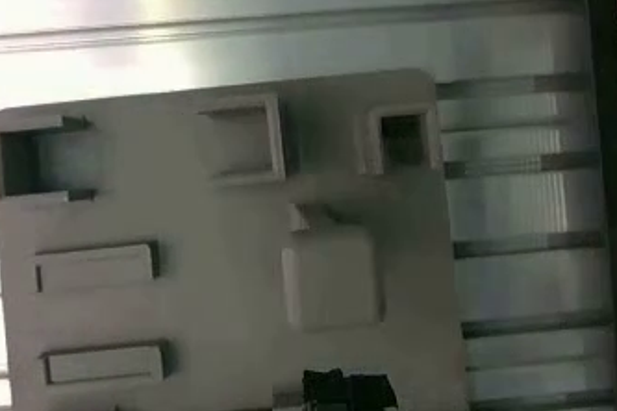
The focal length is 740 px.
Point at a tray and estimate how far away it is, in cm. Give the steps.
Location: (136, 210)
Opposite edges: (4, 315), (452, 267)
Span in the image = sqrt((452 - 4)^2 + (315 - 267)^2) = 451 px
Real span ≈ 21.6 cm
Distance from the camera = focal length * real span / span in the image = 740 * 21.6 / 451 = 35.4 cm
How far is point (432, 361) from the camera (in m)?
0.356
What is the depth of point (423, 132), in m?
0.330
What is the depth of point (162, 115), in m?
0.354
